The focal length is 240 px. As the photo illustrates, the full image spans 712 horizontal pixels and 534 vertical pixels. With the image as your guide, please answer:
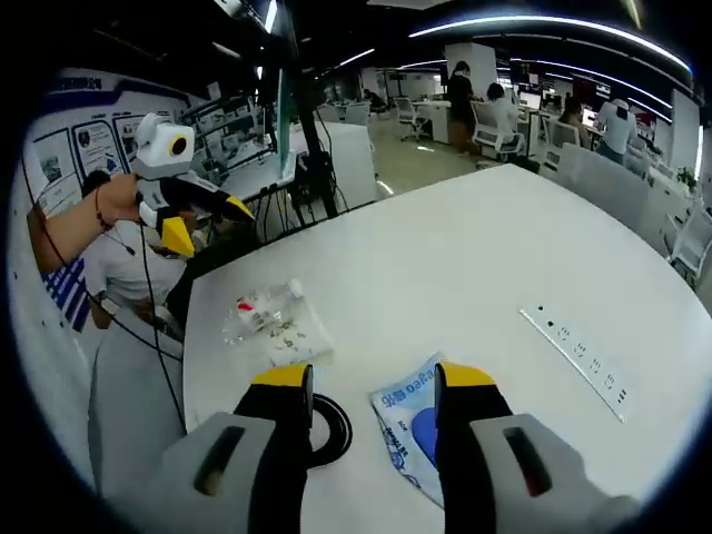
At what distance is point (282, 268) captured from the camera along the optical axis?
47.6cm

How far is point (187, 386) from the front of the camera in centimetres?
26.9

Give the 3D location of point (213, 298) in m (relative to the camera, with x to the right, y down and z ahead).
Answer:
(-0.346, 0.088, 0.433)

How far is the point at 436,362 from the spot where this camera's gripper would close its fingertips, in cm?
15.9

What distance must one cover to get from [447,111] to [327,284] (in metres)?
4.001

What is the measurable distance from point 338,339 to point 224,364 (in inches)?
8.10

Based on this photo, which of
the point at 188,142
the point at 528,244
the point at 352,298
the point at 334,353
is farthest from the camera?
the point at 528,244

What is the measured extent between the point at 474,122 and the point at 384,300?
10.394 ft

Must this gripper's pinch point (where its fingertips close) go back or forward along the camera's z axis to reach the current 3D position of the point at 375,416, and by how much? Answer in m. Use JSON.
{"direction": "forward", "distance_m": 0.109}

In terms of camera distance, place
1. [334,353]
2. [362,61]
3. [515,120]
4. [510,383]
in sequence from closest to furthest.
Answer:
[510,383], [334,353], [515,120], [362,61]

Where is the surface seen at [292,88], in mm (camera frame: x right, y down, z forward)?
(-192, -427, 450)

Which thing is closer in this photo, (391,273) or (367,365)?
(367,365)

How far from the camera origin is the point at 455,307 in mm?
343

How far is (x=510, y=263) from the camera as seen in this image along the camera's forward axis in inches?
15.43

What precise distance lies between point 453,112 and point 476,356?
11.580ft

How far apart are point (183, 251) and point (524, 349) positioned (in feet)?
1.388

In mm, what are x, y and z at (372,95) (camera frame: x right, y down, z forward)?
(80, -3917, 4619)

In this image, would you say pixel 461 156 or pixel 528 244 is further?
pixel 461 156

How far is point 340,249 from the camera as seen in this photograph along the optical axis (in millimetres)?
496

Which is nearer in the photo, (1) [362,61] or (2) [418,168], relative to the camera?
(2) [418,168]

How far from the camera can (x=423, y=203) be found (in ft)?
1.981

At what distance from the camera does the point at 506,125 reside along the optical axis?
2.015m

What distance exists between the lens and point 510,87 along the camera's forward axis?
2.240 m

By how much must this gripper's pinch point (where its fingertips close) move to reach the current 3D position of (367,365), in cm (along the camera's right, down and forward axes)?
(-1.3, 8.8, 16.6)

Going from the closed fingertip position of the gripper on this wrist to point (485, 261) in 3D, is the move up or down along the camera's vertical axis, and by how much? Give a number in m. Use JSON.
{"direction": "up", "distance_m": 0.050}

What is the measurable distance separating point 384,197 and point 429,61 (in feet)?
15.022

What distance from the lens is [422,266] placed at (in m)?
0.423
